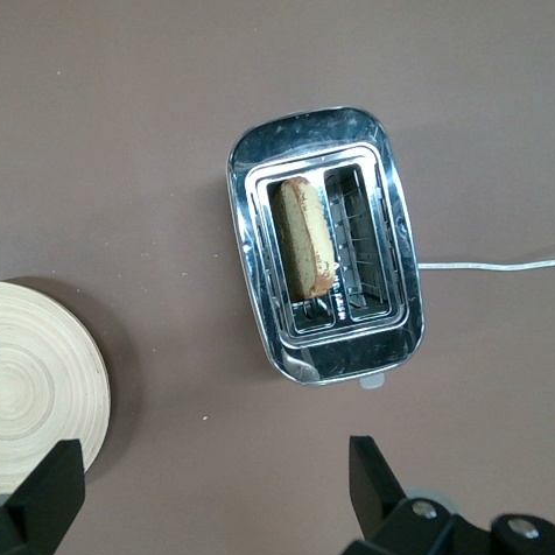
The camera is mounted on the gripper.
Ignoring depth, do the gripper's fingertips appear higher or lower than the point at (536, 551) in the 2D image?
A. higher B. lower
A.
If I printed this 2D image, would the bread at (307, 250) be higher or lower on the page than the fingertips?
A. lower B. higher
B.
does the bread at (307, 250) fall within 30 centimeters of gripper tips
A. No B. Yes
B.
